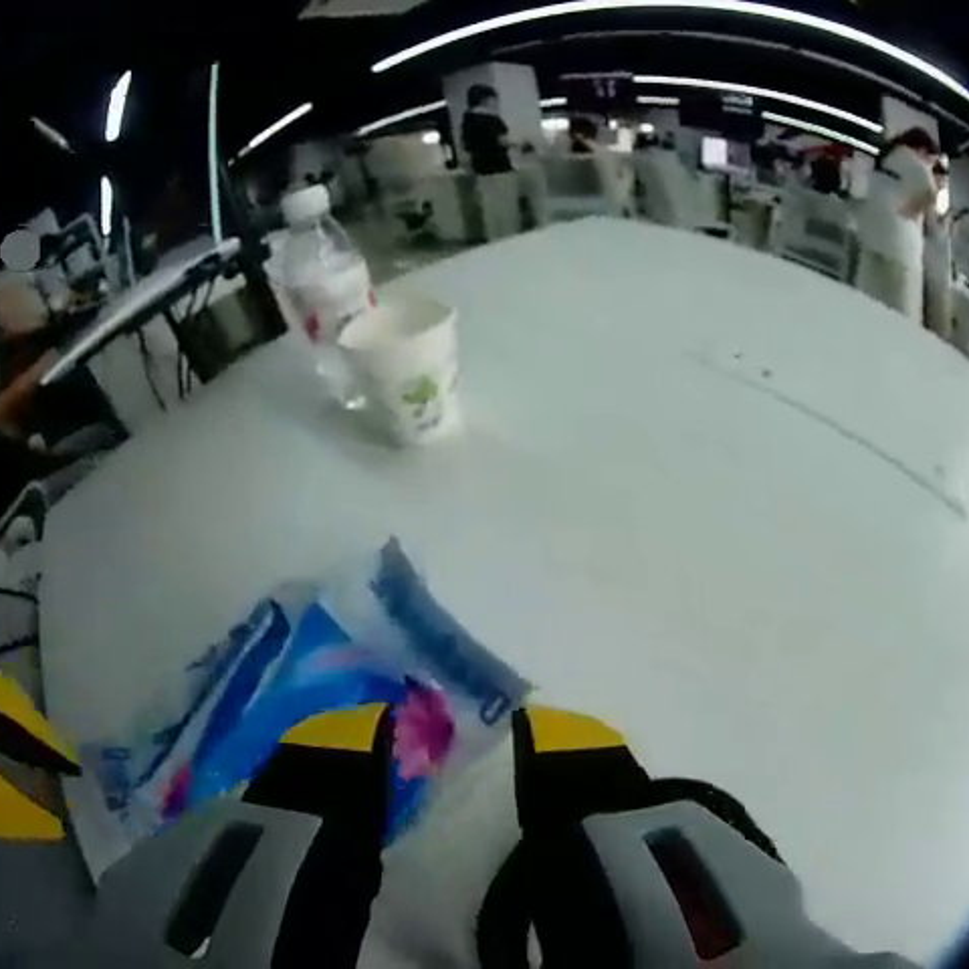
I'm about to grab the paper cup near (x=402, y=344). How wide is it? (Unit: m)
0.065
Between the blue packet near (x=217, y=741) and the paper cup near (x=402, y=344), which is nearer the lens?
blue packet
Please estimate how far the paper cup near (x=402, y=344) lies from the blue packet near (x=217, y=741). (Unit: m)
0.211
